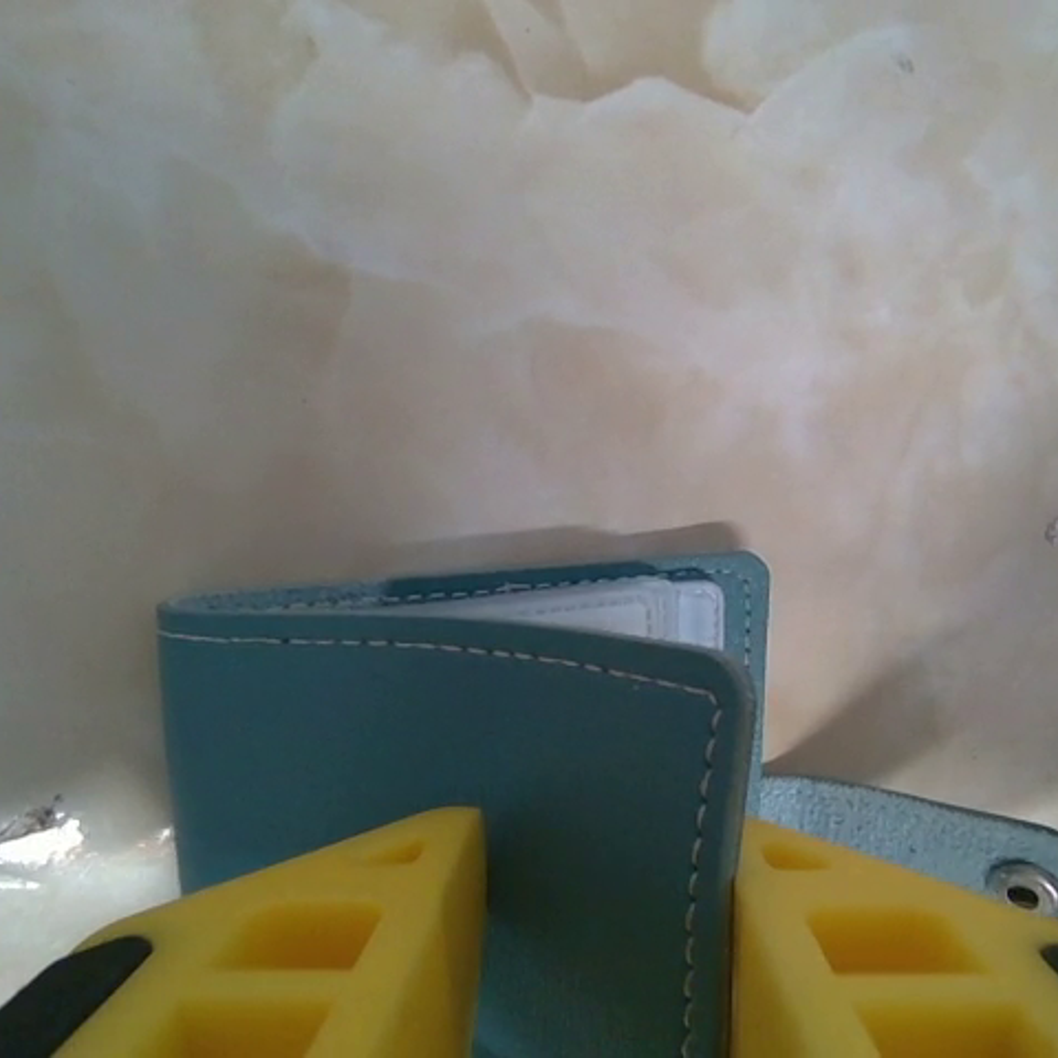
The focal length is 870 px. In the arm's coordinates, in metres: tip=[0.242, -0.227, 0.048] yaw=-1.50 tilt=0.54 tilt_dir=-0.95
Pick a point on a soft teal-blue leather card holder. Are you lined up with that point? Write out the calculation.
Soft teal-blue leather card holder: at (329, 710)
Spot straight below the gripper: (594, 852)
Gap right in the image ~ -0.025 m
Gap up in the image ~ 0.017 m
Image right, in the arm's axes = (cos(yaw), sin(yaw)) = (cos(-1.50), sin(-1.50)) = (0.071, -0.997)
Image up, in the arm's axes = (-sin(yaw), cos(yaw)) = (0.997, 0.071)
Move = gap right * image right + gap up * image up = -0.025 * (0.071, -0.997) + 0.017 * (0.997, 0.071) = (0.015, 0.026) m
Target = tip + move = (0.242, -0.227) + (0.015, 0.026) = (0.257, -0.201) m
Length of the move = sqrt(0.015**2 + 0.026**2) = 0.030 m
Lined up (within 0.02 m)? 0.030 >= 0.02, so no
